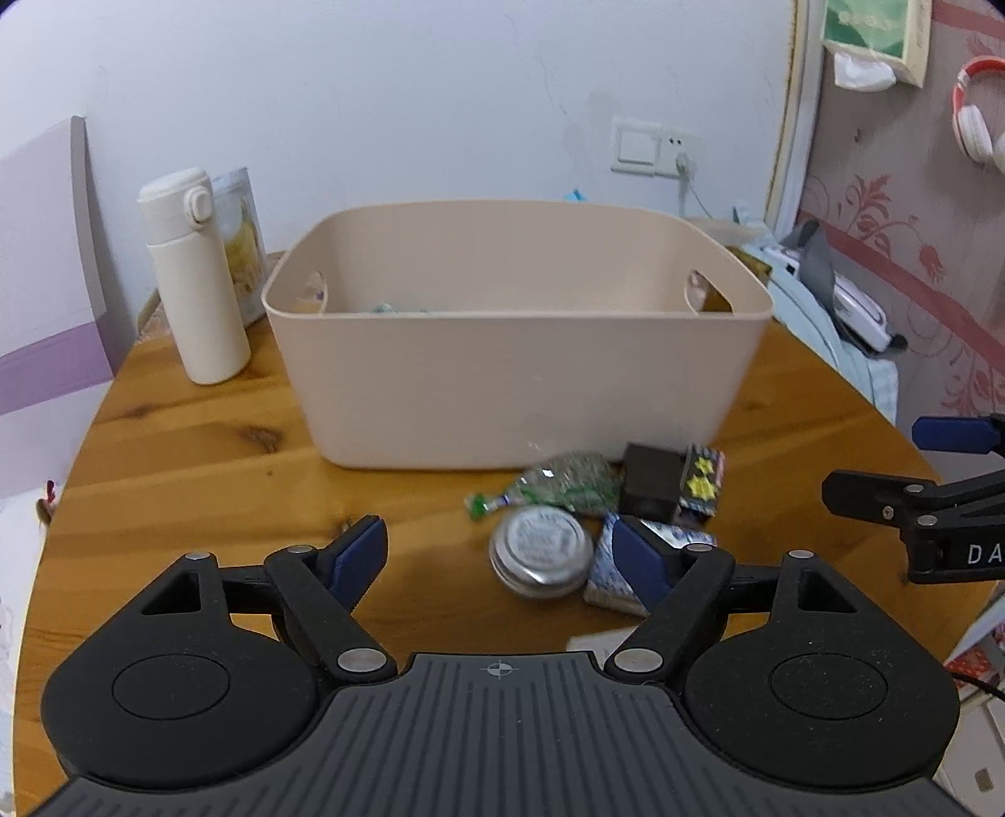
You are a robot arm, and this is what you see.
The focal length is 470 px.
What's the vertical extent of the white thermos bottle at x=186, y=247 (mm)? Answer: about 173mm
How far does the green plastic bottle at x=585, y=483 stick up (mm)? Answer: about 36mm
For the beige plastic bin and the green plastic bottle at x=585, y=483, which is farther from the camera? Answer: the green plastic bottle
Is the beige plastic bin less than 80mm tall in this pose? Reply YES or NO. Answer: NO
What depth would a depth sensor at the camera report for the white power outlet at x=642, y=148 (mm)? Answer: about 641mm
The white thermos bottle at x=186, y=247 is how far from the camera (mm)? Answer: about 271mm
